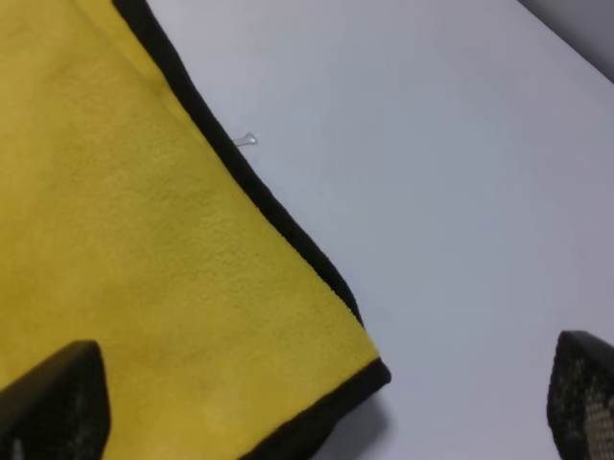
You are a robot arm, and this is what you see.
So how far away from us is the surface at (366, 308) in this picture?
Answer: 231 mm or so.
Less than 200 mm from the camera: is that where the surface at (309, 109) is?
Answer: No.
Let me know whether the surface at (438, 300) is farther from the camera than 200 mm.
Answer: Yes.
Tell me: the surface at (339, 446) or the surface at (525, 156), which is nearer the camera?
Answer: The surface at (339, 446) is nearer.
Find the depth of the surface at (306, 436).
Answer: 196 mm or so.
